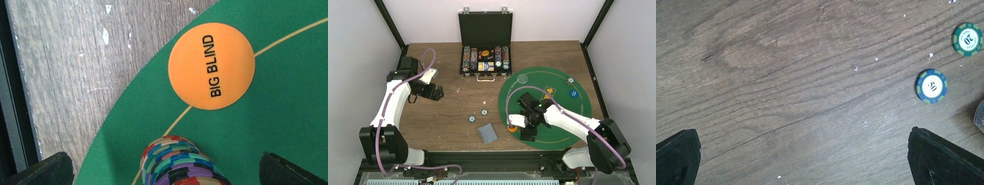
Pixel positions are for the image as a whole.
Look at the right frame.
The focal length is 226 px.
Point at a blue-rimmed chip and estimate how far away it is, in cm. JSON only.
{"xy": [931, 86], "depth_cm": 26.3}
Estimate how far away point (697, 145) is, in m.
0.094
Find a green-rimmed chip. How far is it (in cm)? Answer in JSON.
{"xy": [967, 39], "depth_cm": 26.7}
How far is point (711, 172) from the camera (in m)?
0.236
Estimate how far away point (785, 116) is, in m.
0.244
